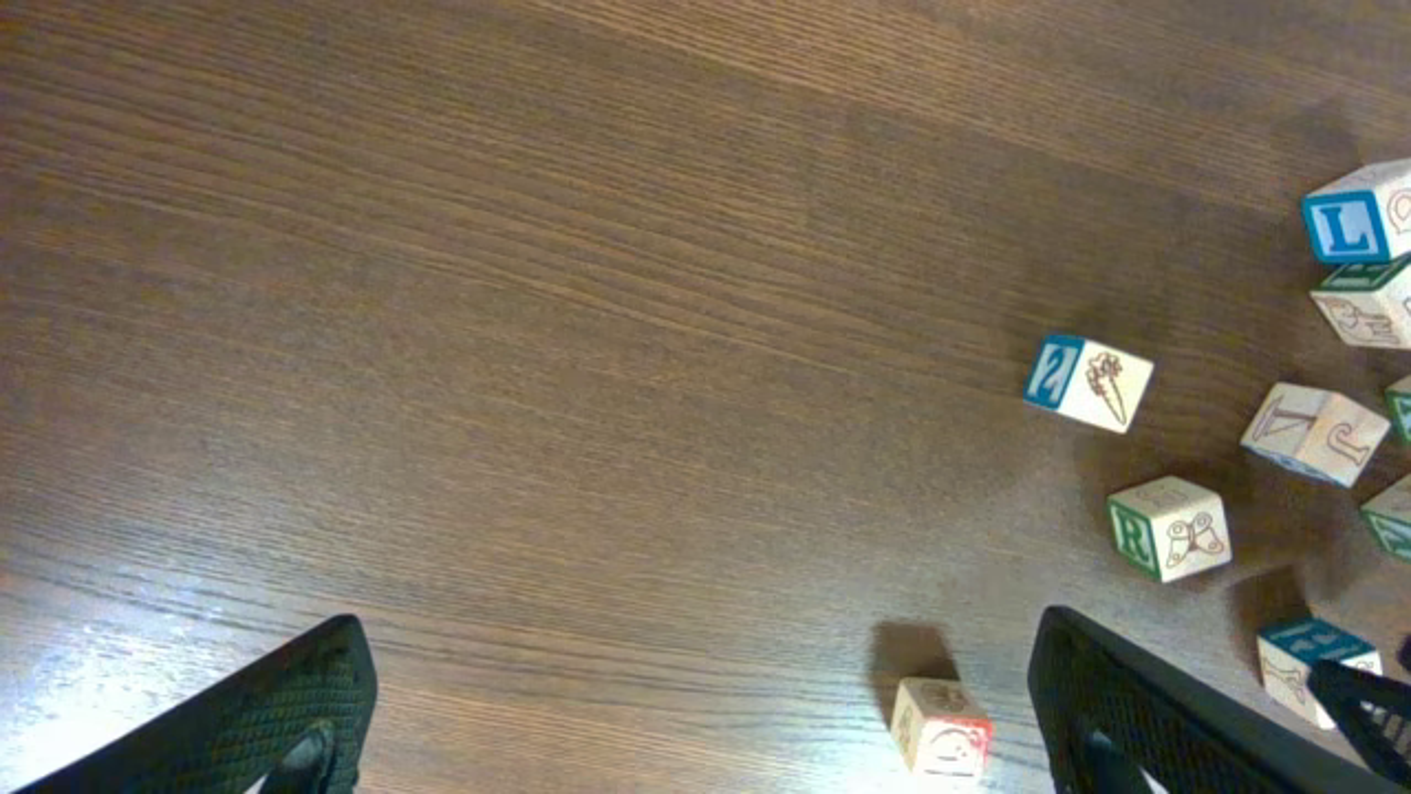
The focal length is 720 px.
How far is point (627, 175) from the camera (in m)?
0.279
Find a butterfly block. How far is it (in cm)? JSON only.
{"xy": [1306, 640], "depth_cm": 31.6}
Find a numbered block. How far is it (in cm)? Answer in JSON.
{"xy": [1090, 378], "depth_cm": 27.3}
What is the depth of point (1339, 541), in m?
0.326
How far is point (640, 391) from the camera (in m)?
0.293
